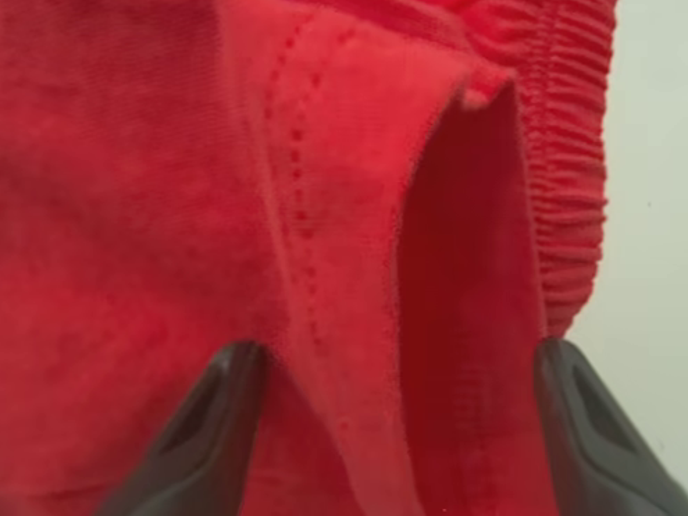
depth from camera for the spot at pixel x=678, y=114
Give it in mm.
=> Approximately 538 millimetres.
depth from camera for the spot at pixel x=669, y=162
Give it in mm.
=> Approximately 557 millimetres.
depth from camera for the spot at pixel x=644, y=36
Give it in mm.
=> Approximately 535 millimetres.
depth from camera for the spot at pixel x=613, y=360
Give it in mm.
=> Approximately 672 millimetres.
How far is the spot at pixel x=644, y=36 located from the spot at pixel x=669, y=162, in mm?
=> I'd say 102 millimetres.
